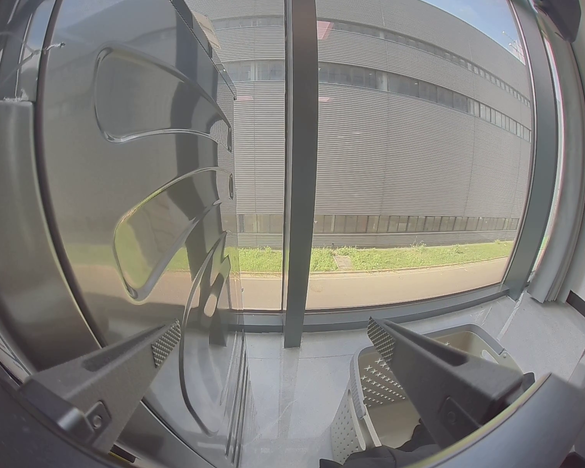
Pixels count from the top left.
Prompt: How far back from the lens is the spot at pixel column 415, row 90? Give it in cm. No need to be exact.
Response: 59cm

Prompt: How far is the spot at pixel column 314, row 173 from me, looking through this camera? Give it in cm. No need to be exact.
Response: 53cm

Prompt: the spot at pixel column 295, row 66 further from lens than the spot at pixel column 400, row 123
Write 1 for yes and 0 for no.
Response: 0

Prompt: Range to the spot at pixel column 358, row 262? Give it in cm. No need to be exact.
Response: 84cm

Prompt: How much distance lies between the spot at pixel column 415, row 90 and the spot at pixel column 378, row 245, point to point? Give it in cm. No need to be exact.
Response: 63cm

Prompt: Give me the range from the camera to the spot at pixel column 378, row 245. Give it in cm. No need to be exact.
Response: 82cm

